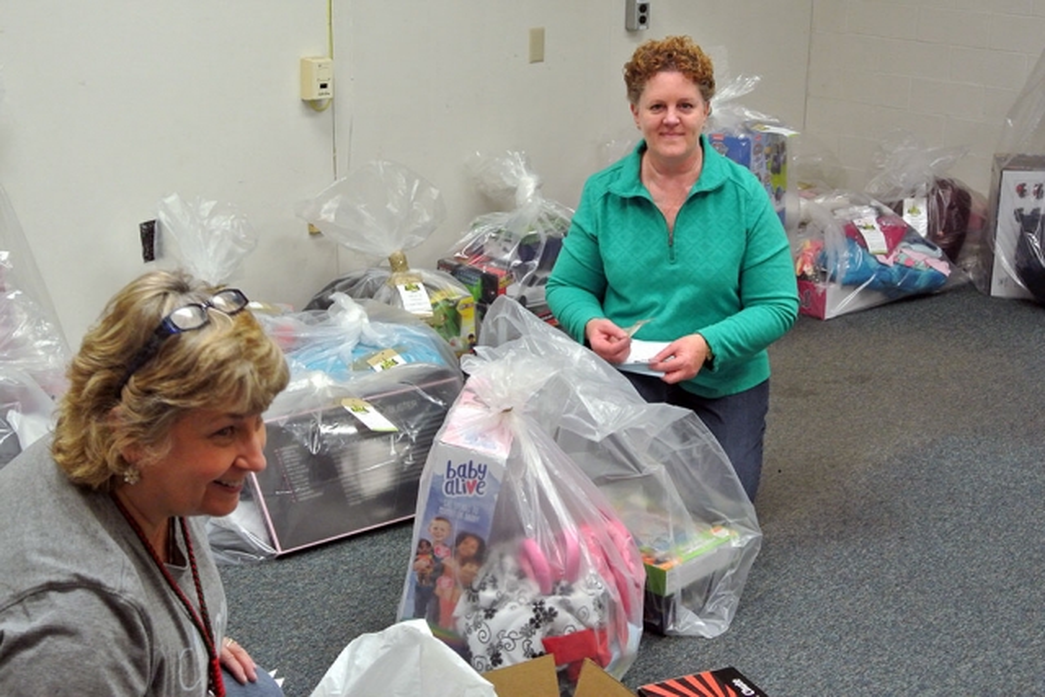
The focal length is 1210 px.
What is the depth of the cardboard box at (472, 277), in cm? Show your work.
Opposite edges: (437, 262), (506, 292)
Physical span ~ 21.0 cm
Apparent span = sqrt((506 - 437)**2 + (292 - 262)**2) = 75 px
Depth = focal length * physical span / apparent span = 1210 * 21.0 / 75 = 338.8 cm
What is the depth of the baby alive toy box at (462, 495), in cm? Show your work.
Opposite edges: (479, 400), (426, 620)
Physical span ~ 38.3 cm
Apparent span = sqrt((479 - 426)**2 + (620 - 400)**2) = 226 px
Depth = focal length * physical span / apparent span = 1210 * 38.3 / 226 = 205.1 cm
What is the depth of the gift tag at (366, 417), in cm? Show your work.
Opposite edges: (346, 398), (388, 432)
Physical span ~ 11.7 cm
Apparent span = sqrt((388 - 346)**2 + (432 - 398)**2) = 54 px
Depth = focal length * physical span / apparent span = 1210 * 11.7 / 54 = 262.2 cm
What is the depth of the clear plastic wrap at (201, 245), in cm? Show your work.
Opposite edges: (159, 203), (241, 263)
Physical span ~ 24.8 cm
Apparent span = sqrt((241 - 159)**2 + (263 - 203)**2) = 102 px
Depth = focal length * physical span / apparent span = 1210 * 24.8 / 102 = 294.2 cm
